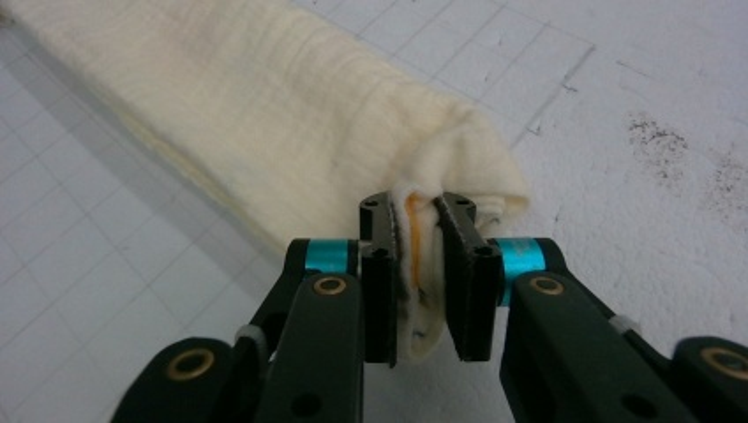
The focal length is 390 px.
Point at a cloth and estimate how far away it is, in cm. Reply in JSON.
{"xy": [279, 113], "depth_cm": 12.3}
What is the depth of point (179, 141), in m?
0.122
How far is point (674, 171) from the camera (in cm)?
11.8
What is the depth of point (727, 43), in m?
0.138
